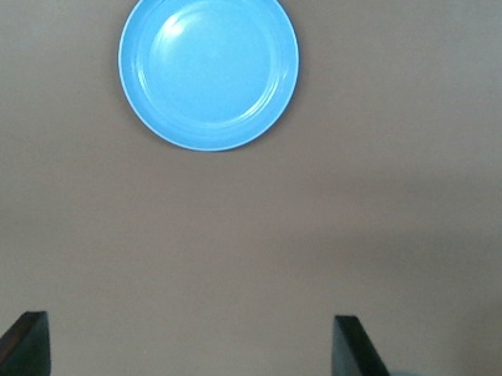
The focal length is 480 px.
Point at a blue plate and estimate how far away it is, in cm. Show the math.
Position in the image: (208, 49)
Edges: (120, 59), (298, 59)
Size in the image = 298 - 120 = 178 px
Physical size ≈ 19.9 cm
Distance = focal length * physical size / size in the image = 480 * 19.9 / 178 = 53.7 cm
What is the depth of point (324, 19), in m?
0.55
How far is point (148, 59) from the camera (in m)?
0.55
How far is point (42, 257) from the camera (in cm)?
59.9
